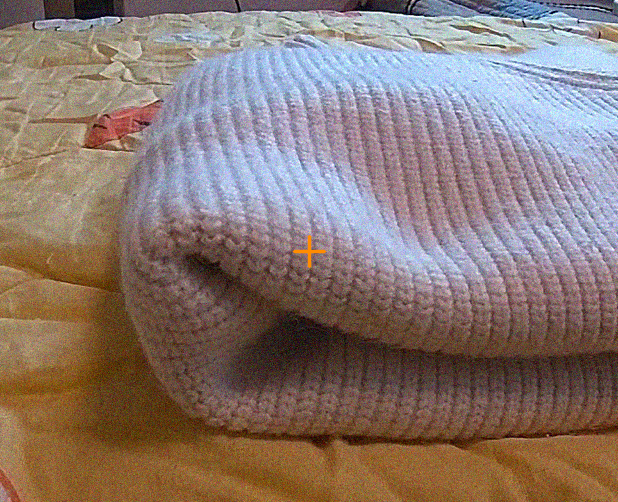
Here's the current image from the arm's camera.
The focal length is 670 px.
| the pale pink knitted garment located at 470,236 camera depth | 16.1 centimetres |
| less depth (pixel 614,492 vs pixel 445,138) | pixel 614,492 |
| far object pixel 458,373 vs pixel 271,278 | pixel 458,373 |
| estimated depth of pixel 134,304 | 13.6 centimetres |
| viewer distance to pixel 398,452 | 15.4 centimetres |
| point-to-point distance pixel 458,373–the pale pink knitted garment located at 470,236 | 3.3 centimetres |
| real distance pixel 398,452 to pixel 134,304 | 7.1 centimetres |
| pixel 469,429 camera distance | 15.6 centimetres |
